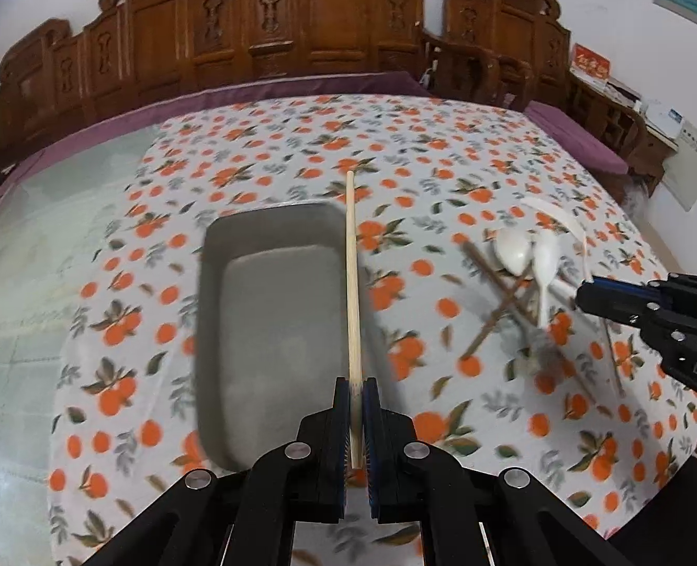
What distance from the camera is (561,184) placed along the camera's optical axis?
453mm

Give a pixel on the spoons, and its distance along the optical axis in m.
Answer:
(514, 255), 0.303 m

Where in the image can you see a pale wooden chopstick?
(351, 276)

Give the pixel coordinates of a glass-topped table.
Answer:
(17, 265)

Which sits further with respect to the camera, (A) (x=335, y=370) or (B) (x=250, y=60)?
(B) (x=250, y=60)

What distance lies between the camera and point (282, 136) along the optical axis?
46.9 centimetres

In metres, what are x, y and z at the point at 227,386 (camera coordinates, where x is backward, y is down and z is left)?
(-0.222, 0.077, 0.092)

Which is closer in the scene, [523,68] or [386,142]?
[386,142]

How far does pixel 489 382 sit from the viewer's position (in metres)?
0.235

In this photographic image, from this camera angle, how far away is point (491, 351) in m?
0.254

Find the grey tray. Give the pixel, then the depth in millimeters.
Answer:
(273, 234), 294 millimeters

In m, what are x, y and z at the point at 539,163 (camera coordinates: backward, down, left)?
(-0.491, -0.229, -0.349)

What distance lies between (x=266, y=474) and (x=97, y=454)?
0.765ft

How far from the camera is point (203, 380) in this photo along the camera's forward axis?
18.7 centimetres

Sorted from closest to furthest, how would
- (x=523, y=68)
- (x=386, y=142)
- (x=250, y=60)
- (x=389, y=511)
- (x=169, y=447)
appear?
(x=389, y=511)
(x=169, y=447)
(x=386, y=142)
(x=523, y=68)
(x=250, y=60)

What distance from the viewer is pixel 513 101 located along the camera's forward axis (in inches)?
29.15

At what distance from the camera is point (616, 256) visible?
35.2 cm

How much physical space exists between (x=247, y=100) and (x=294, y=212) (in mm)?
838

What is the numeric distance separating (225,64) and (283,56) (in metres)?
0.225

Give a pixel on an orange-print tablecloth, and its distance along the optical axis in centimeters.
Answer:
(461, 160), 45.1 centimeters

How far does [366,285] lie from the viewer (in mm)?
289

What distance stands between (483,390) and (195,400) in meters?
0.210
